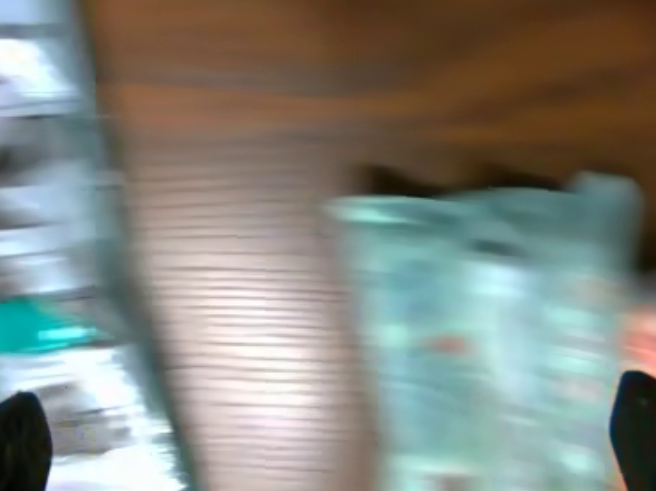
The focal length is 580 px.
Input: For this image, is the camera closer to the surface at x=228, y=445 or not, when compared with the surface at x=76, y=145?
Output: no
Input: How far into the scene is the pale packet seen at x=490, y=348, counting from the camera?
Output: 20.4 cm
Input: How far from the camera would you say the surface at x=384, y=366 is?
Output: 21.0 cm
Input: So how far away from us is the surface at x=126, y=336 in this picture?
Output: 20.3 cm
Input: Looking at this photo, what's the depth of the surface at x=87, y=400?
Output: 20.8 cm
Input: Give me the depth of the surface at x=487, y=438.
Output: 21.8 cm
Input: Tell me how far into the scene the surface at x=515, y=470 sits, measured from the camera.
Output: 22.3 cm
